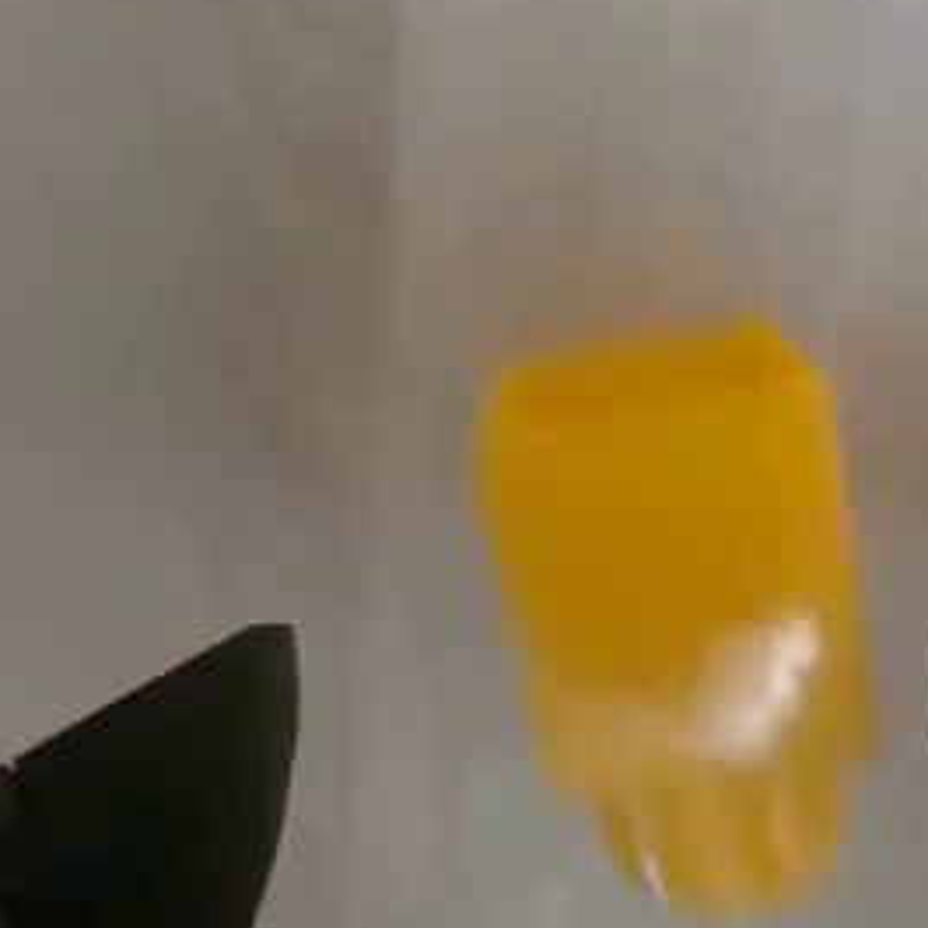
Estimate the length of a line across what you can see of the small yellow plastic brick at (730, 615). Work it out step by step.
Physical size ≈ 3.0 cm
Edge pixels: (524, 651), (858, 593)
Size in the image = √((858 − 524)² + (651 − 593)²) = 339 px
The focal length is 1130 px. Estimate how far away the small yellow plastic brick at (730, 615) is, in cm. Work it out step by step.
Depth = focal length × physical size / size in the image = 1130 × 3.0 / 339 = 10.0 cm
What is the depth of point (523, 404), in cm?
10.3
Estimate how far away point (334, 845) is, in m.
0.15
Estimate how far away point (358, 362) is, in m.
0.13
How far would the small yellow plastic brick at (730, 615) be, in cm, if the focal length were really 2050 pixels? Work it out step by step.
Depth = focal length × physical size / size in the image = 2050 × 3.0 / 339 = 18.1 cm
